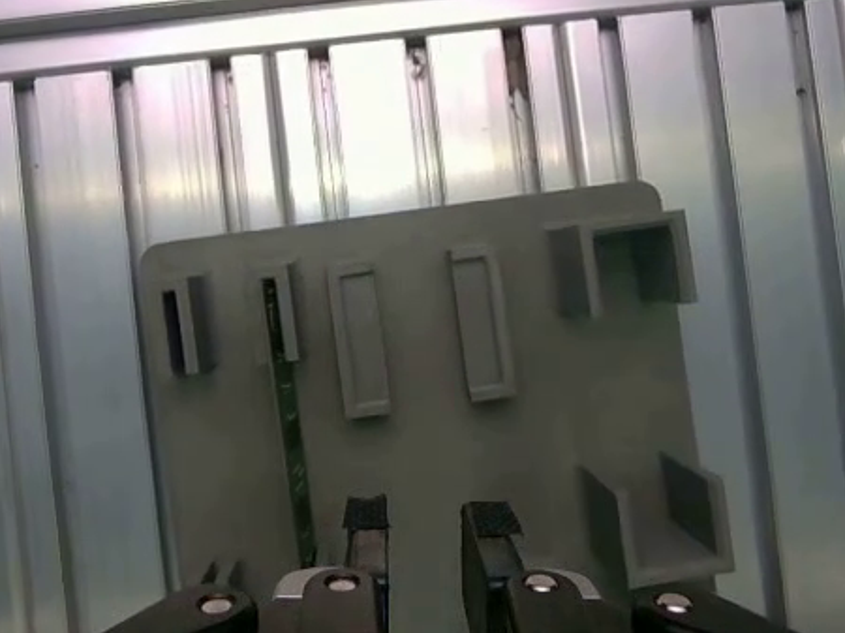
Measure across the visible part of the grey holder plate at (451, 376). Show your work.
Actual size ≈ 20.5 cm
Edges: (164, 480), (688, 412)
Apparent size = sqrt((688 - 164)^2 + (480 - 412)^2) = 528 px
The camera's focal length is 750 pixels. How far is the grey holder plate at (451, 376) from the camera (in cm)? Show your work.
Depth = focal length * actual size / apparent size = 750 * 20.5 / 528 = 29.1 cm
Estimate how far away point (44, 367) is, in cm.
29.5
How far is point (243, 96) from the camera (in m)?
0.300
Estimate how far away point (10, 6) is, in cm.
29.6
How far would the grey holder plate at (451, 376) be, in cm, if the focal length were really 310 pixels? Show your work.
Depth = focal length * actual size / apparent size = 310 * 20.5 / 528 = 12.0 cm
